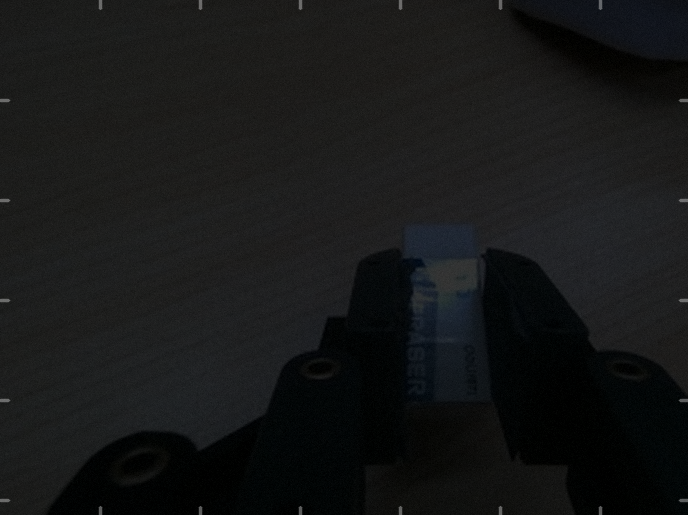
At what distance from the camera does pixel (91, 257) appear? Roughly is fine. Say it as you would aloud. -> One hundred forty-five millimetres
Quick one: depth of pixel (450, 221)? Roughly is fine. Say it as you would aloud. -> One hundred forty millimetres
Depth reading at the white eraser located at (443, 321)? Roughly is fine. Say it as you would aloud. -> Ninety-eight millimetres
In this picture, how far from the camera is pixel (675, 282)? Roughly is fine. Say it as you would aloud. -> One hundred twenty-one millimetres
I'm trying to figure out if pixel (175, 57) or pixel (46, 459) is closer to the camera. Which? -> Pixel (46, 459)
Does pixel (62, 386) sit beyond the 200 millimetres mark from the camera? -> Nope
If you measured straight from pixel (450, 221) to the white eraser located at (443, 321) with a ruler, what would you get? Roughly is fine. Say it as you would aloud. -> Forty-nine millimetres
